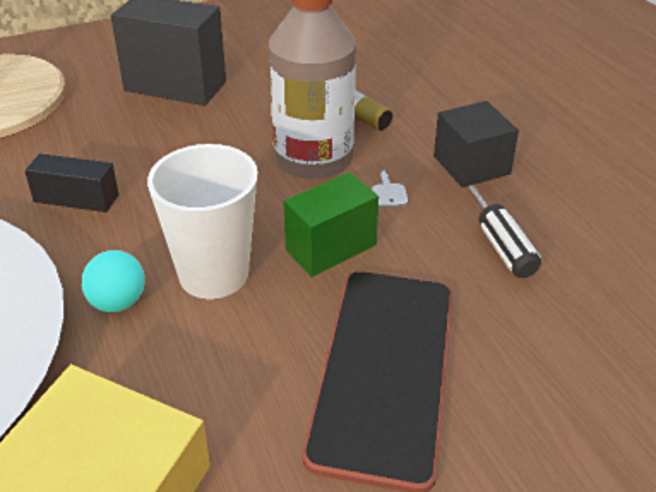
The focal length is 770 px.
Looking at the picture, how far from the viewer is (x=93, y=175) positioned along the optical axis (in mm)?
572

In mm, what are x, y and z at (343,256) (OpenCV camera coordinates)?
(11, 7, 549)

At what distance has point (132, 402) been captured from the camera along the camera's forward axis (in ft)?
1.363

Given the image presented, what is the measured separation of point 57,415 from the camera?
40.9cm

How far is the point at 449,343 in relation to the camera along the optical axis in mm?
499

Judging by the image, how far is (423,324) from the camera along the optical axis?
1.639ft

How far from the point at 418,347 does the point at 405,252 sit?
0.093 meters

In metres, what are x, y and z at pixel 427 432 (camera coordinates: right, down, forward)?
(0.055, 0.102, 0.443)

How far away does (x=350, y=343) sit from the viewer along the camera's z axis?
1.602 feet

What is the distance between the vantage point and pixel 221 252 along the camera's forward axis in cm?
49.4

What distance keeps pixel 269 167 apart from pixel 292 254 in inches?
4.31

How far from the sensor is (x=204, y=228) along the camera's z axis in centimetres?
47.3

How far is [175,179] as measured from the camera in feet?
1.676

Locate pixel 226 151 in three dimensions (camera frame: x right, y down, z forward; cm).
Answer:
(-6.7, -6.3, 50.8)

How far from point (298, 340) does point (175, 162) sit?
0.463 feet

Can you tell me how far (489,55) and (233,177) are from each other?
378 millimetres
